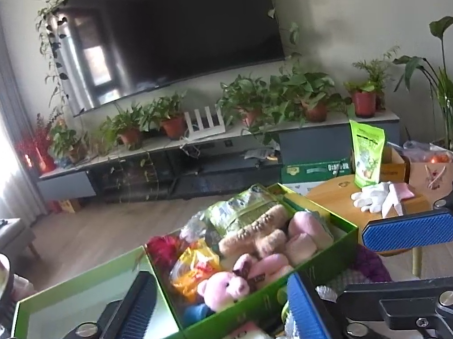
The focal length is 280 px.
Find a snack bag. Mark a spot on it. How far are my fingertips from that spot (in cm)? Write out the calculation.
Where the fingertips would meet: pixel (223, 276), depth ≈ 13.1 cm
Snack bag: pixel (199, 261), depth ≈ 37.2 cm
Ahead = object depth - fingertip depth = 37.2 - 13.1 = 24.1 cm
Right of the fingertips ≈ -3.3 cm
Down from the fingertips ≈ 4.3 cm
Distance = sqrt(ahead^2 + right^2 + down^2) = sqrt(24.1^2 + (-3.3)^2 + 4.3^2) = 24.7 cm
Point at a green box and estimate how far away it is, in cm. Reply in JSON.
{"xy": [321, 170], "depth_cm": 123.4}
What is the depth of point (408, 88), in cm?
107.9
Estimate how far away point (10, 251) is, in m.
1.380
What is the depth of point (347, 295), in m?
0.099
